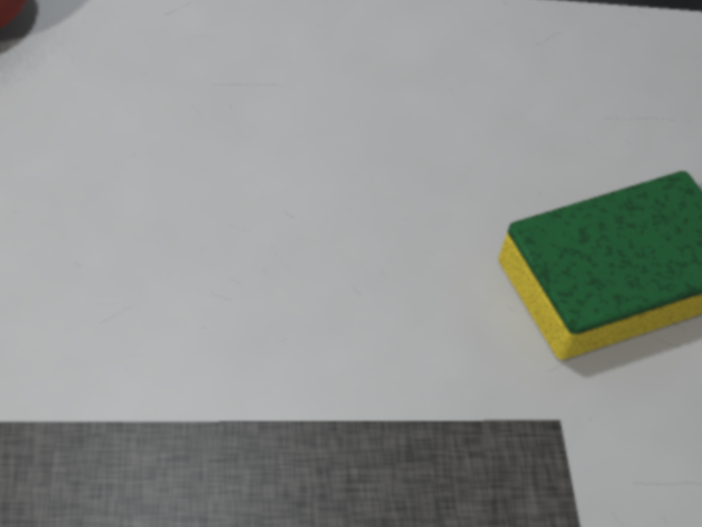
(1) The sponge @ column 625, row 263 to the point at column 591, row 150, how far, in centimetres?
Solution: Approximately 9.1 cm.
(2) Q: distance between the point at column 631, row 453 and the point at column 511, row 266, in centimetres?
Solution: Just about 9.5 cm.
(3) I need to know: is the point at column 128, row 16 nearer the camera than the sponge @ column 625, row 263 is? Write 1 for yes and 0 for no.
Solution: 0
